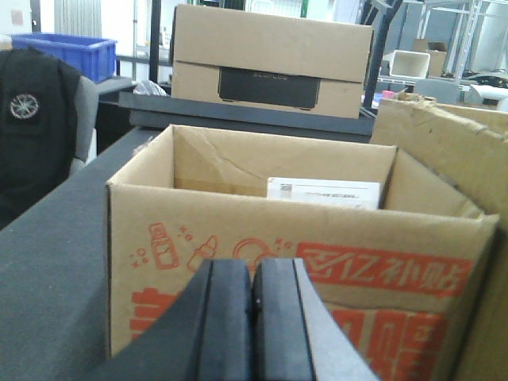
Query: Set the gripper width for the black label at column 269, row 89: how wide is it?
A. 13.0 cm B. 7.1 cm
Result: B
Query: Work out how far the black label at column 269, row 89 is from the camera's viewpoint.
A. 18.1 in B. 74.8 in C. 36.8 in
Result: C
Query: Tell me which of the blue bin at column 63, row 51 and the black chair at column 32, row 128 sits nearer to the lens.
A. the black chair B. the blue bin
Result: A
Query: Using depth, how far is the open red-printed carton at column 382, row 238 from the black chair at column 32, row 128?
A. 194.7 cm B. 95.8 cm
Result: B
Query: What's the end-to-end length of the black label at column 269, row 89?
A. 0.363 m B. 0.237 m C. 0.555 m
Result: B
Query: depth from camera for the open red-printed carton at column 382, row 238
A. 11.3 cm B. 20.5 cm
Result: B
